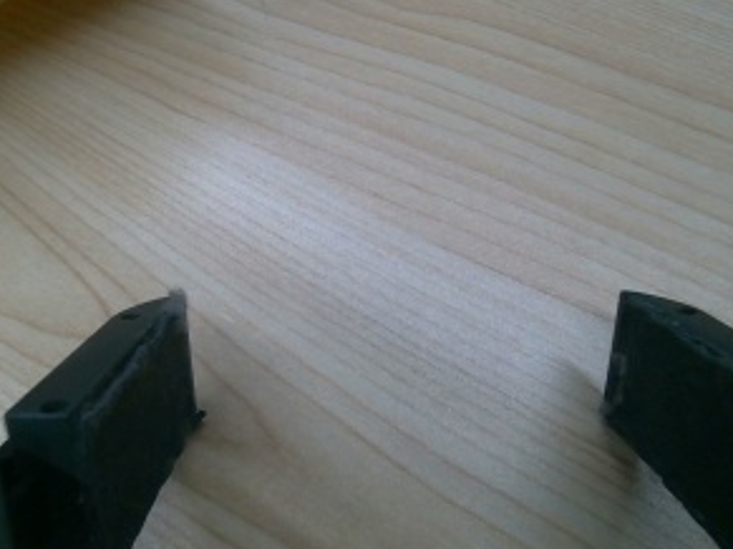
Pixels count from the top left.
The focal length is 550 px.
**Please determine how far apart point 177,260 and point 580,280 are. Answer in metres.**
I'd say 0.095 m.

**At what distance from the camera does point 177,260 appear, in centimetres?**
Somewhere near 13.0 cm.

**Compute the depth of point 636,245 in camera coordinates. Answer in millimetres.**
Close to 135 mm.

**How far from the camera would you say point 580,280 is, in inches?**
Somewhere near 5.1 in.

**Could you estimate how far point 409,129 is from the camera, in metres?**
Roughly 0.150 m from the viewpoint.

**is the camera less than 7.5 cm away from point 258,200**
no

